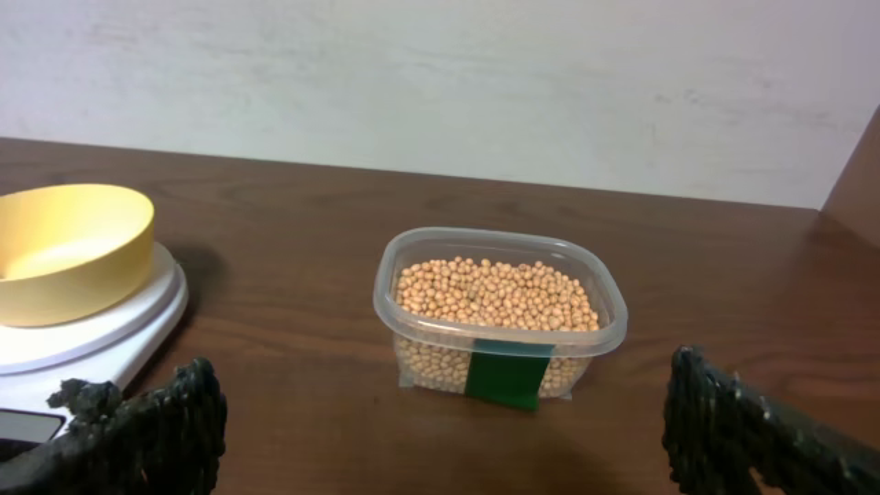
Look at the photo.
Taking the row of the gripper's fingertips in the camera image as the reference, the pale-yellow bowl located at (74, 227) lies above it.
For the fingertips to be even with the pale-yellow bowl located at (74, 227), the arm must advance 226 mm.
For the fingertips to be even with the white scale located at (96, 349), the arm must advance 148 mm.
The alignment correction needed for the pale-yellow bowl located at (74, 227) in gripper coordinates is 266 mm left and 51 mm down.
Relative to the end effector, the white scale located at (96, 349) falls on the left.
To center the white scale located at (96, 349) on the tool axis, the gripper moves 210 mm left and 101 mm down.
